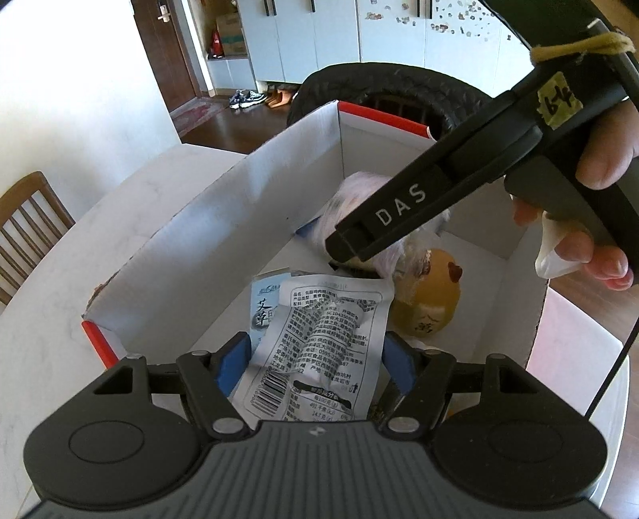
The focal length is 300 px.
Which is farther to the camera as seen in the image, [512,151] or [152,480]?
[512,151]

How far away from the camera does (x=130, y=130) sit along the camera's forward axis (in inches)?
35.03

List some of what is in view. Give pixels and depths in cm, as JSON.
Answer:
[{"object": "white cardboard box", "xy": [224, 223], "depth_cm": 21.6}, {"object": "pale blue sachet", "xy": [263, 311], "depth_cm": 17.6}, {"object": "white printed snack packet", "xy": [319, 343], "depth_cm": 13.6}, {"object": "tissue", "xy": [550, 255], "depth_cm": 10.9}, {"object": "yellow-brown round toy", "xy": [423, 307], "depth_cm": 18.0}]

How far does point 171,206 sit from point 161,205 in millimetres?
21

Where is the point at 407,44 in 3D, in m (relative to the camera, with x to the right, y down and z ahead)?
(0.505, -1.246, 1.279)

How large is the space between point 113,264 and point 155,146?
95.0cm

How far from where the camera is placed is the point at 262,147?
0.699ft

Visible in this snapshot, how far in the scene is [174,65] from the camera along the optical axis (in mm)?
2096

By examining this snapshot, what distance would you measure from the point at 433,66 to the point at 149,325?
5.836ft

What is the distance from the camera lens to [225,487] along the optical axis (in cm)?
4.1

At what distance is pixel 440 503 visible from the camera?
3.6 centimetres

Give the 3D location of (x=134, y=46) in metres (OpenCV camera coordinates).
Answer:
(-0.655, -0.797, 0.702)

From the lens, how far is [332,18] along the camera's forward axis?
1.36 metres

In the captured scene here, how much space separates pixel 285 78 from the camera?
6.374 ft

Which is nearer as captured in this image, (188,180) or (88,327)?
(88,327)

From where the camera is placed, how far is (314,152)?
26.4 centimetres

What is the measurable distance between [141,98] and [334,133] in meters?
1.03

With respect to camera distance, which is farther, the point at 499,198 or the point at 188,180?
the point at 188,180
